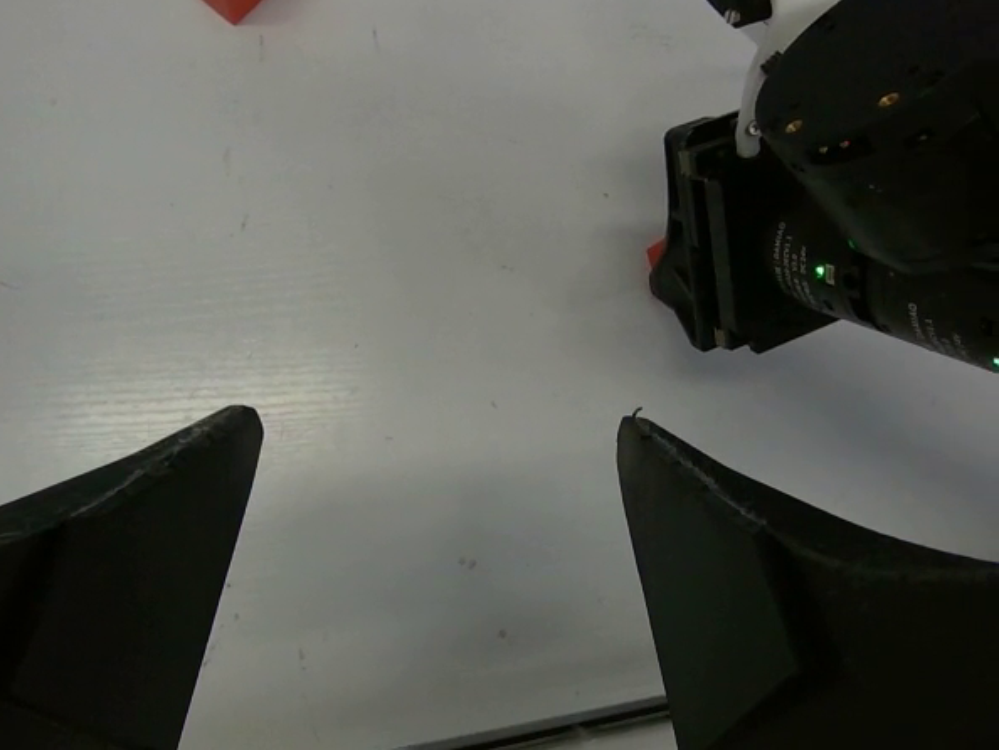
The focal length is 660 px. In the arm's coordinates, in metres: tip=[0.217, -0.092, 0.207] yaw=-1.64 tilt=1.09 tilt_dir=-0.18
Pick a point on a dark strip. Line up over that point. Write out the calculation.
Dark strip: pixel (631, 715)
Where the gripper would land: (371, 456)
Error right in the picture ≈ 0.139 m
Error up in the picture ≈ -0.133 m
Picture right, in the arm's axes = (cos(yaw), sin(yaw)) = (cos(-1.64), sin(-1.64)) = (-0.069, -0.998)
Picture up, in the arm's axes = (-sin(yaw), cos(yaw)) = (0.998, -0.069)
Move = error right × picture right + error up × picture up = 0.139 × (-0.069, -0.998) + (-0.133) × (0.998, -0.069) = (-0.142, -0.130) m
Target = tip + move = (0.217, -0.092) + (-0.142, -0.130) = (0.075, -0.222) m
Distance to move = √((-0.142)² + (-0.130)²) = 0.193 m
Lined up before the move (within 0.02 m)? 0.193 ≥ 0.02, so no
